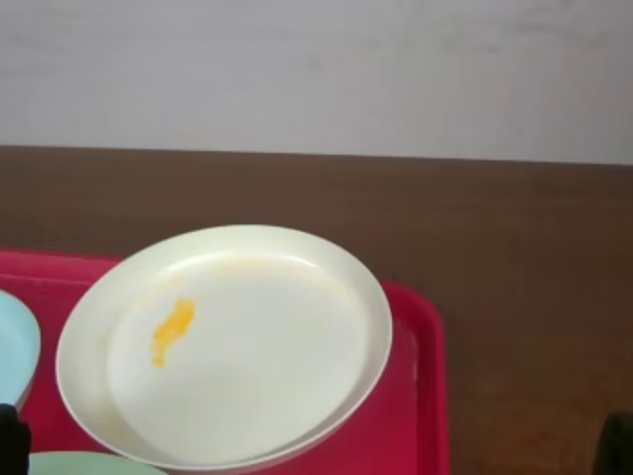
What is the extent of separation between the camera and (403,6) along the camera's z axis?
54.6 centimetres

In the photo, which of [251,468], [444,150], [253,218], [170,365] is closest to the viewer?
[251,468]

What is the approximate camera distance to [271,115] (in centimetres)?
61.6

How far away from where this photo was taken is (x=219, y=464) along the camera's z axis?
0.285m

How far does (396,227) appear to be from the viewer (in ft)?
1.626

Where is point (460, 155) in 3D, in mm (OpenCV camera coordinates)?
(149, -85, 615)

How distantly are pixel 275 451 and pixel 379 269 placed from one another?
7.24 inches

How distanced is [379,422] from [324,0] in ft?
1.299

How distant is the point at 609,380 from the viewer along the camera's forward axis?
344 millimetres

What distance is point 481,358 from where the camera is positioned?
1.184ft

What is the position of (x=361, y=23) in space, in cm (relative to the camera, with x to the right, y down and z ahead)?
(4.3, -20.3, 55.8)

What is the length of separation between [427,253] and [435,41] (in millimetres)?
221

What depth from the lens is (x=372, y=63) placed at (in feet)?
1.893

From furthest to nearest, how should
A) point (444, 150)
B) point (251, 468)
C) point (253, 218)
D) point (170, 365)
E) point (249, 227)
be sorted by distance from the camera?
point (444, 150) → point (253, 218) → point (249, 227) → point (170, 365) → point (251, 468)

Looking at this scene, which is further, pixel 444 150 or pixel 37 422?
pixel 444 150

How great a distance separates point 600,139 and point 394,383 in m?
0.387

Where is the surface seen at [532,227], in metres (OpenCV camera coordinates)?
(0.178, -0.008, 0.493)

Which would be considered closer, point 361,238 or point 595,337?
point 595,337

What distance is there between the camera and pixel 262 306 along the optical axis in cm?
38.8

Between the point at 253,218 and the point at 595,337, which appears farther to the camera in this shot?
the point at 253,218

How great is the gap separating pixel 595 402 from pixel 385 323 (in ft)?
0.399

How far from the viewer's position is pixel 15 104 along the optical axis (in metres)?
0.646

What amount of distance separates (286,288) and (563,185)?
30.9 centimetres
